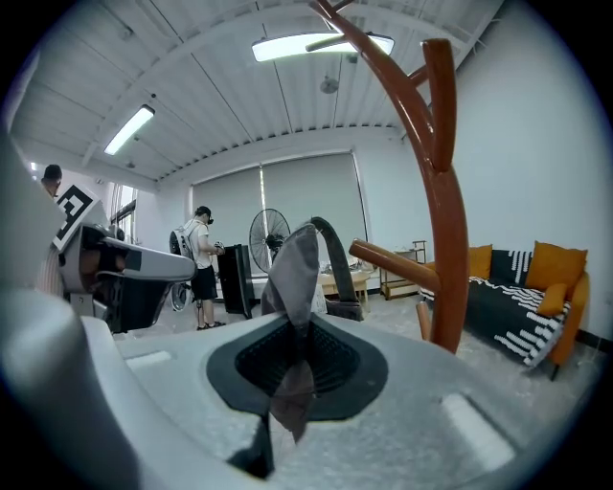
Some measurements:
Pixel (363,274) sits 1.9m from the camera.
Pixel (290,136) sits 2.2m from the camera.
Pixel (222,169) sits 2.4m from the camera.
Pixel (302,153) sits 2.3m from the camera.
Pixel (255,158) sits 2.3m from the camera.
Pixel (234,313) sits 2.0m from the camera.
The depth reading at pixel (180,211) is 2.5m.
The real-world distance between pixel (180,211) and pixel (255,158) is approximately 1.9m.
